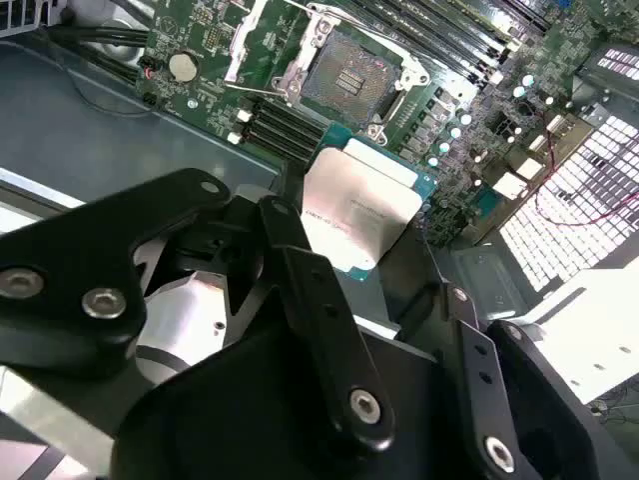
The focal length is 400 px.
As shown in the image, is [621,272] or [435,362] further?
[621,272]

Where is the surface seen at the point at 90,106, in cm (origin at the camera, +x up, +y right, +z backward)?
(9.0, -15.7, -27.0)

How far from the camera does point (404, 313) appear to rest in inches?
4.95

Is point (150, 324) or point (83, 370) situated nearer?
point (83, 370)

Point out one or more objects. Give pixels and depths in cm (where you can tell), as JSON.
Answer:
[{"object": "cover", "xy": [243, 43]}, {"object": "cpu", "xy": [361, 205], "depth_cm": 14.6}]

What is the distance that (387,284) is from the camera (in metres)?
0.143

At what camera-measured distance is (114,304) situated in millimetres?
63

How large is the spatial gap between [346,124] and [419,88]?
61mm

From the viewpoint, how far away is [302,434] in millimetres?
61

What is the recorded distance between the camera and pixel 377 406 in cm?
6.4

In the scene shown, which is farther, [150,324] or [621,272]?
[150,324]

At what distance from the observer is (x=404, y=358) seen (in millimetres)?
86

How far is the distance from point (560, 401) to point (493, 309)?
18.6 centimetres

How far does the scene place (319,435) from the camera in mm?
61

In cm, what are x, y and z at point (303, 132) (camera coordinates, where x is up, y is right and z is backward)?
(8.5, -1.2, -32.0)

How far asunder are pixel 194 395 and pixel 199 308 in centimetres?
37.1

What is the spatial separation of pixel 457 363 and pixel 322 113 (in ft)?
0.847

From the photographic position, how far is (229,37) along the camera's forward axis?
0.924 feet
